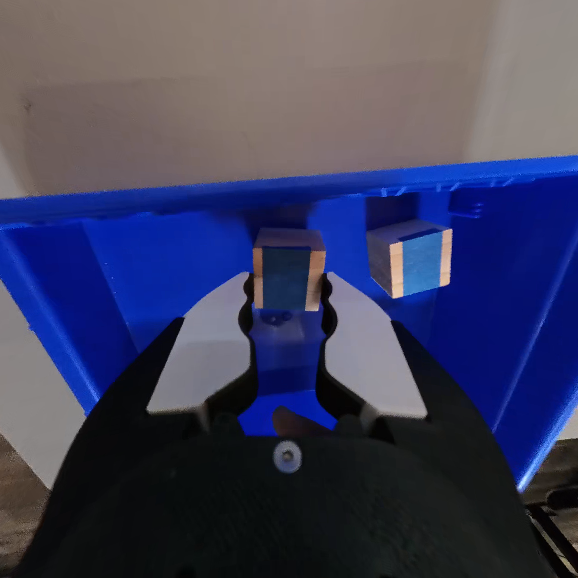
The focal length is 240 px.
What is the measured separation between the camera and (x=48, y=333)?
0.144m

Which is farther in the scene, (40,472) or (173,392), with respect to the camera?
(40,472)

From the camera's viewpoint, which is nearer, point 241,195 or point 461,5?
point 241,195

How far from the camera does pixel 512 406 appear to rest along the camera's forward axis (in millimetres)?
155

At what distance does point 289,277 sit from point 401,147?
4.67 inches

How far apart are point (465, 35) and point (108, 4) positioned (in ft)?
0.637

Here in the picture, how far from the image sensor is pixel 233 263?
185 millimetres

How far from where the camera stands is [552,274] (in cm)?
12.3

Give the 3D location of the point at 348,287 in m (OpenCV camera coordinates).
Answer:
(0.028, -0.001, 0.115)

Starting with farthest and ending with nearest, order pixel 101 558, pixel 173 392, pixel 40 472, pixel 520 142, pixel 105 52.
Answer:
pixel 40 472, pixel 520 142, pixel 105 52, pixel 173 392, pixel 101 558

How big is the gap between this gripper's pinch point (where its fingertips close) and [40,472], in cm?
36.4

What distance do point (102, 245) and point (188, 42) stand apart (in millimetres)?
135

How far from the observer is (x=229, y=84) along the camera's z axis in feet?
0.462

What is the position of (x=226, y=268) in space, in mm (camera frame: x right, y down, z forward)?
(-48, -15, 186)

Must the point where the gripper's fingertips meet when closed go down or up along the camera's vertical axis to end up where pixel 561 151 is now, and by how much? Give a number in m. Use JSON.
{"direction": "up", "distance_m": 0.090}

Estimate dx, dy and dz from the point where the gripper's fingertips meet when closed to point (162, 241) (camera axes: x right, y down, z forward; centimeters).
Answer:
(-9.1, -2.7, 2.8)

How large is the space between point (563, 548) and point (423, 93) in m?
3.137

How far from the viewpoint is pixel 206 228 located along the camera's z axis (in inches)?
6.79

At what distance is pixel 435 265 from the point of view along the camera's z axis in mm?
156

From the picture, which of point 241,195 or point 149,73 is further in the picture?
point 149,73

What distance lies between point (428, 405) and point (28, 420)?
347mm

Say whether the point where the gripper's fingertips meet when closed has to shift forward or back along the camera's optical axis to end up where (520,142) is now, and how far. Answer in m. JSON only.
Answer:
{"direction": "forward", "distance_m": 0.021}

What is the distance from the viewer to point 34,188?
15.4 cm

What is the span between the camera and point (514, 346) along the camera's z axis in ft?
0.485

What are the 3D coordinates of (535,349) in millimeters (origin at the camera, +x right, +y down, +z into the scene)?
(140, 34, 138)

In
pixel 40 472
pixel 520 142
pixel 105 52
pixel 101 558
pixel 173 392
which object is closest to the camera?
pixel 101 558

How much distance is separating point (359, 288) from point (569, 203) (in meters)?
0.122
